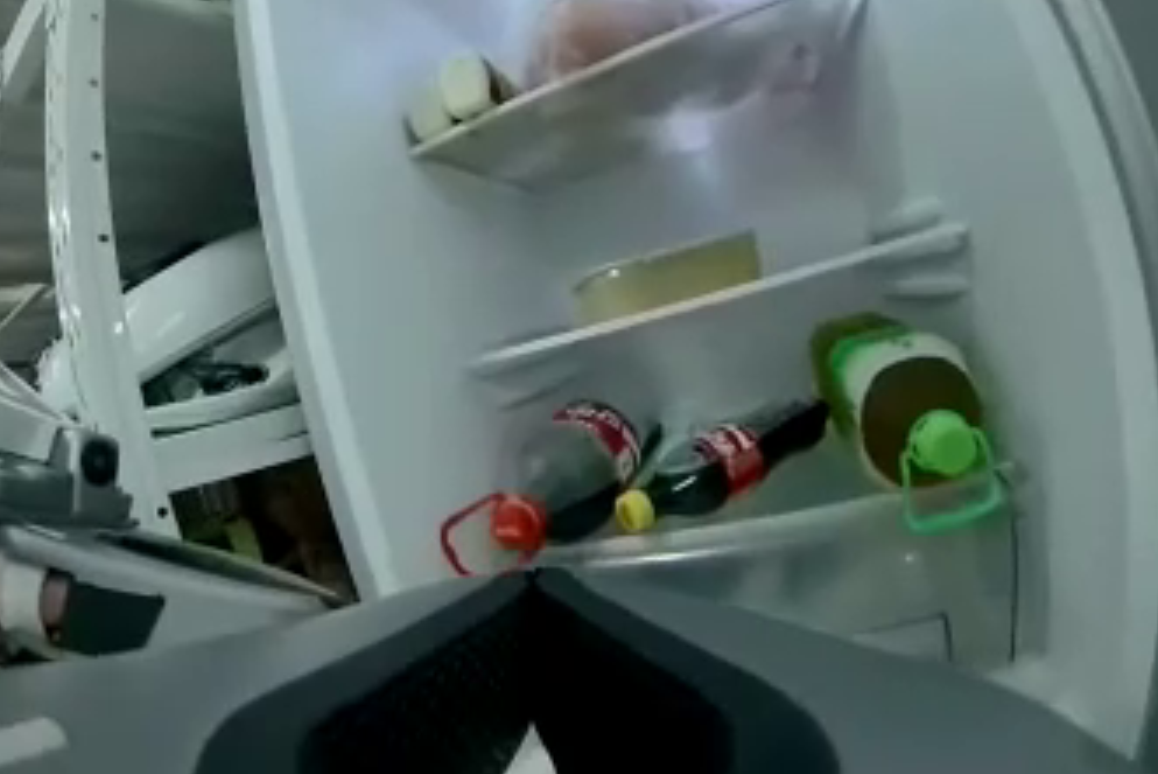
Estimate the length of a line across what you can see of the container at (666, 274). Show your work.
Real size ≈ 16.5 cm
Edge pixels: (574, 301), (761, 256)
Size in the image = √((761 - 574)² + (301 - 256)²) = 192 px
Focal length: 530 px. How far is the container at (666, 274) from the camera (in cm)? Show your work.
Depth = focal length × real size / size in the image = 530 × 16.5 / 192 = 45.5 cm
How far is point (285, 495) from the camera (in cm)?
92.5
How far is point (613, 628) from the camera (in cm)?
8.4
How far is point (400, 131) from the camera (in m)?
0.457
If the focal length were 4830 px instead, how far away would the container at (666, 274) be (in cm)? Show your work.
Depth = focal length × real size / size in the image = 4830 × 16.5 / 192 = 415.1 cm
